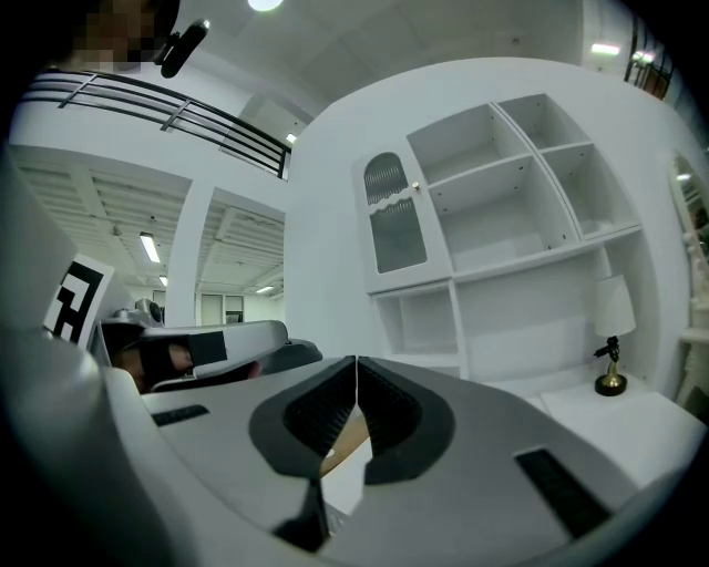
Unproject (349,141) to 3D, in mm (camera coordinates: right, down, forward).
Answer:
(-52, -1180, 1187)

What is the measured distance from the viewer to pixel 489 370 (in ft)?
1.71

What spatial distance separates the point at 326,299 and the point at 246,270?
3799mm

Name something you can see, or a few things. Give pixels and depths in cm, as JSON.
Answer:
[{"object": "white cabinet door", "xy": [396, 227], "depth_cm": 56.9}, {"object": "small knob", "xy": [415, 187], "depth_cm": 51.8}]

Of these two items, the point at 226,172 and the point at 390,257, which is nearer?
the point at 390,257

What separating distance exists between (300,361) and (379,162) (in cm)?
97.9

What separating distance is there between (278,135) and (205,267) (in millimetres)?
3718

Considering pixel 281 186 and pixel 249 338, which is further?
pixel 281 186

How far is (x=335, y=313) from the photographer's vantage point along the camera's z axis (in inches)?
42.30

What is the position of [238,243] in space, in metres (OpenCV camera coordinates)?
(-2.004, -0.632, 2.505)

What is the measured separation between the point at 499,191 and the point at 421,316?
615 mm

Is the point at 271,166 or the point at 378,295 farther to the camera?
the point at 271,166

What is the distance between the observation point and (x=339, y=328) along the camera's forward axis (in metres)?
1.04

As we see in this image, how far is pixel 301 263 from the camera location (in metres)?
1.39

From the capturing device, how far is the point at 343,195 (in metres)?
1.14

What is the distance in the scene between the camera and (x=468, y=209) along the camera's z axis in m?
0.62

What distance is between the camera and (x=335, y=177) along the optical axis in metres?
1.24

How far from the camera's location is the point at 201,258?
2.60 metres
